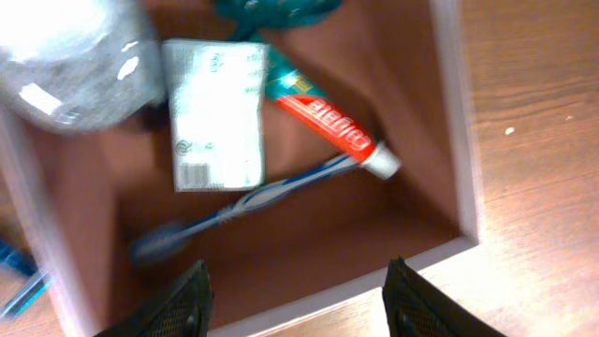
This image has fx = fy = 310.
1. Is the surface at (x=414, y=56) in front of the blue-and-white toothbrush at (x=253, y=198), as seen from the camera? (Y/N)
Y
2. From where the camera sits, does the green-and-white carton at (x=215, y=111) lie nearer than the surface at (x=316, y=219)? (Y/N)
Y
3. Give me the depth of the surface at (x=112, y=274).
That's 15.8 cm.
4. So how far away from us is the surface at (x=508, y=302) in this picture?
I'd estimate 30.0 cm.
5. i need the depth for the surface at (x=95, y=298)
The camera is 13.2 cm from the surface at (x=95, y=298).
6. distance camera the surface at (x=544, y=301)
Estimated at 31.3 cm.
